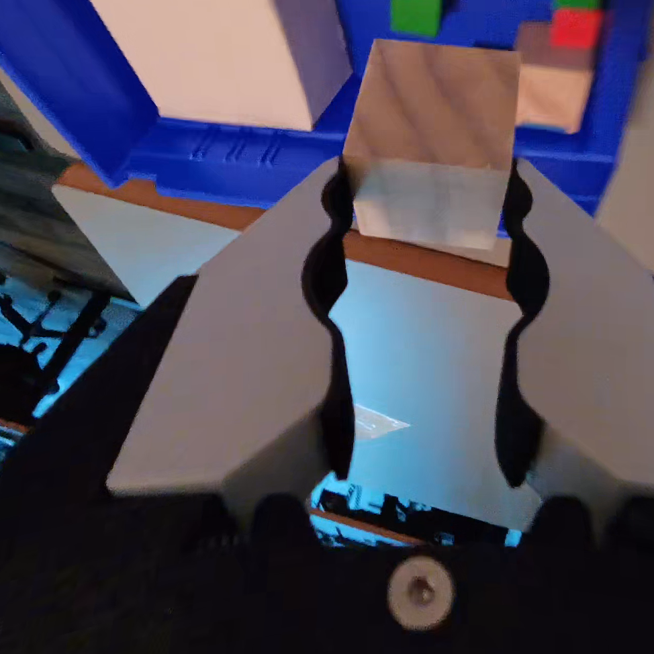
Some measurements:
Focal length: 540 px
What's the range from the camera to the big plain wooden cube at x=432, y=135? Along the camera's viewing axis, the big plain wooden cube at x=432, y=135 is 0.117 meters out.
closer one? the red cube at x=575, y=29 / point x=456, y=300 Measured from the camera, the closer of the red cube at x=575, y=29 and point x=456, y=300 is the red cube at x=575, y=29.
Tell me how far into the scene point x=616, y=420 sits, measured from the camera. The range from the camera to point x=616, y=420 is 0.068 meters.
